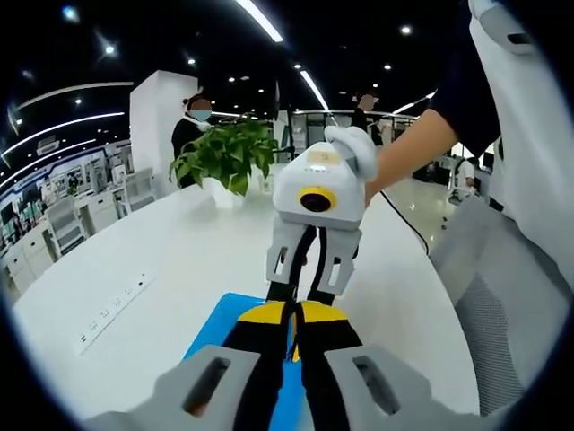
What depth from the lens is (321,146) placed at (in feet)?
0.468

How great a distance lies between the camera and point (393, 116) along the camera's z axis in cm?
457.1

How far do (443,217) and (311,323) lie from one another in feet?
11.141

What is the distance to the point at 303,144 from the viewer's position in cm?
542.3

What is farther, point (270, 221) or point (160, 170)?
point (160, 170)

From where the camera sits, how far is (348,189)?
132 millimetres

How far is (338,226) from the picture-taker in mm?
163

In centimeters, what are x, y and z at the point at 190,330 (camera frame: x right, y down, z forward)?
(-14.7, 16.8, 21.3)

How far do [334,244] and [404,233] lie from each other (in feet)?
1.279

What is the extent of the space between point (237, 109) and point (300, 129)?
1959 millimetres

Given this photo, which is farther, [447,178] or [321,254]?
[447,178]

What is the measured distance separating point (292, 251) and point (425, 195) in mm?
4495

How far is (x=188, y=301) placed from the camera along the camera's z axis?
0.268 metres

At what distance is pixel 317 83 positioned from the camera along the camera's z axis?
155.39 inches

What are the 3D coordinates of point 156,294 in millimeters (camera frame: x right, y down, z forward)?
(-254, 149, 270)

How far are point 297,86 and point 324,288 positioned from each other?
5.291m

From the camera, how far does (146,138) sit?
7.494 feet

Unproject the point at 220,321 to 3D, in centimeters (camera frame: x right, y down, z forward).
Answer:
(-8.8, 13.0, 19.9)

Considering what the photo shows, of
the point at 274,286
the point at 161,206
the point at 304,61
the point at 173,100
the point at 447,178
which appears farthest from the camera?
the point at 447,178

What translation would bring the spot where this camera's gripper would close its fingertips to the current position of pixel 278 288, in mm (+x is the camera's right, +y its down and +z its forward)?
(-14, 5, 42)

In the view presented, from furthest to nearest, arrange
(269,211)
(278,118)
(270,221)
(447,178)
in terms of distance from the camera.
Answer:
(447,178)
(278,118)
(269,211)
(270,221)

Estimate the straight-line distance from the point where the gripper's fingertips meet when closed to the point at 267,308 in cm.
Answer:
2.5

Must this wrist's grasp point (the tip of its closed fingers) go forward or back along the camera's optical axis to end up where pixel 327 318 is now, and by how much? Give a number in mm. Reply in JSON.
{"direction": "back", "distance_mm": 32}

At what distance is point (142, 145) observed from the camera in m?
2.349

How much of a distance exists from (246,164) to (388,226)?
481 millimetres

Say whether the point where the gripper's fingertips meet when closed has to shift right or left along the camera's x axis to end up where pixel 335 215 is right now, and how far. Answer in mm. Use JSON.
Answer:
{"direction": "right", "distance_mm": 33}

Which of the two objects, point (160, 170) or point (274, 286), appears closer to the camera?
point (274, 286)
